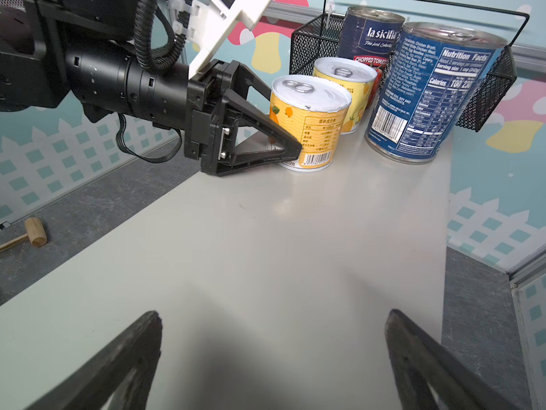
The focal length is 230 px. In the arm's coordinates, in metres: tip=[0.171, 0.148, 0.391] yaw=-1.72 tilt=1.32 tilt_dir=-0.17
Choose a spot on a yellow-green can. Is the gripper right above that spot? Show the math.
Yellow-green can: pixel (348, 73)
Spot straight below the gripper: (264, 356)
Gap right in the picture ~ 0.087 m
Gap up in the picture ~ 0.250 m
Picture right, in the arm's axes = (cos(yaw), sin(yaw)) = (cos(-1.72), sin(-1.72)) = (-0.149, -0.989)
Picture up, in the arm's axes = (-sin(yaw), cos(yaw)) = (0.989, -0.149)
Move = gap right * picture right + gap up * picture up = 0.087 * (-0.149, -0.989) + 0.250 * (0.989, -0.149) = (0.234, -0.123) m
New position = tip + move = (0.171, 0.148) + (0.234, -0.123) = (0.405, 0.025) m
Length of the move = sqrt(0.234**2 + (-0.123)**2) = 0.264 m
Lined up (within 0.02 m)? 0.264 >= 0.02, so no
